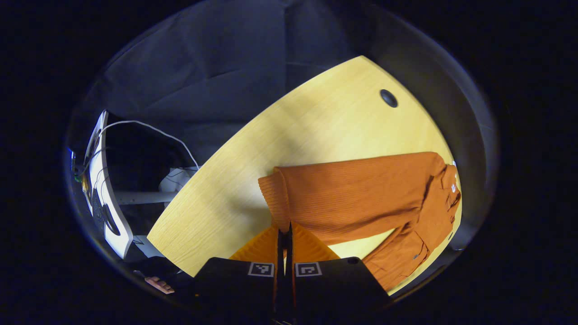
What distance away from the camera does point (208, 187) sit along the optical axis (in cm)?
18.3

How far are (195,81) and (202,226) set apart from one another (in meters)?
0.468

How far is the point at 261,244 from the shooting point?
0.319ft

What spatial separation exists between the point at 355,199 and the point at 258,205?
13.9 cm

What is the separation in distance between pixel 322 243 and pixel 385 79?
439 millimetres

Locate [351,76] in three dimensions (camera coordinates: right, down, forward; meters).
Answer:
(0.140, -0.224, 0.237)

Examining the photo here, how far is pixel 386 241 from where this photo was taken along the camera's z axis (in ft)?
0.623

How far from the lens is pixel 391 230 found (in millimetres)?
198

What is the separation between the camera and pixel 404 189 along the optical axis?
0.202 m

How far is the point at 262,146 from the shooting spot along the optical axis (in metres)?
0.198

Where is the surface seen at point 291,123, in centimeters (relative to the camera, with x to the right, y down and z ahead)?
(0.6, -7.3, 20.6)

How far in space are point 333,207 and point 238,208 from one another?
13.1 centimetres

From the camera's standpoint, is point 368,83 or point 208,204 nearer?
point 208,204

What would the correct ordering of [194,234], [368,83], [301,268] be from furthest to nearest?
1. [368,83]
2. [194,234]
3. [301,268]

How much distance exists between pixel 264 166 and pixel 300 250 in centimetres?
13.2

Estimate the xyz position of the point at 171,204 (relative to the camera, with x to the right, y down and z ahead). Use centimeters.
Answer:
(-19.1, 7.1, 17.1)

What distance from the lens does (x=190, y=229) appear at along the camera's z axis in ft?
0.556

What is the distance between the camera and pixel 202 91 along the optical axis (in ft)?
1.220

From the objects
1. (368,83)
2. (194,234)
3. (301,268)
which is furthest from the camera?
(368,83)

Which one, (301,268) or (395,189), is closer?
(301,268)

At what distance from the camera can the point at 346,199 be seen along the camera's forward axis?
0.191m

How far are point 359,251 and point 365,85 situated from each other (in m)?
0.379
